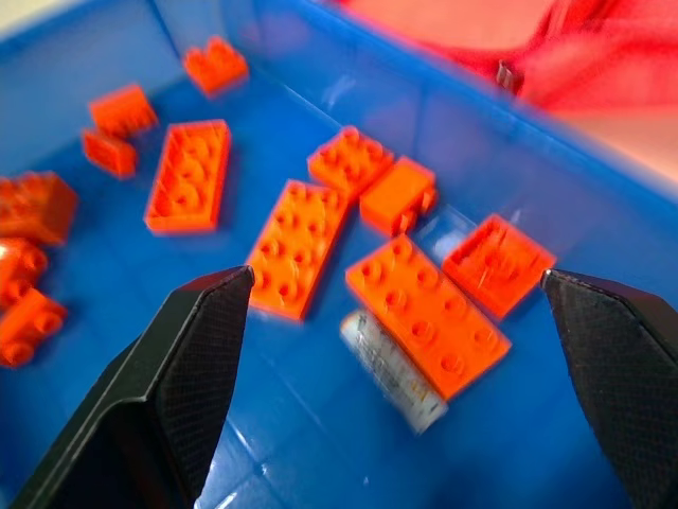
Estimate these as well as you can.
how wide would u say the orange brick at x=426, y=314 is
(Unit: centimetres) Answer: Roughly 3.1 cm.
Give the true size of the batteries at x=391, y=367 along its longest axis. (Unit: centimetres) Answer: Roughly 4.9 cm.
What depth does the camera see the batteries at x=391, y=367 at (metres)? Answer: Roughly 0.152 m.
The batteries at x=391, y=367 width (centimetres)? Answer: Roughly 1.5 cm.
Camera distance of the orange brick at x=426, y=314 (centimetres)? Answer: Roughly 15.6 cm.
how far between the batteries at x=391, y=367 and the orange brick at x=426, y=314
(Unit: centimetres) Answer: Roughly 2.3 cm.
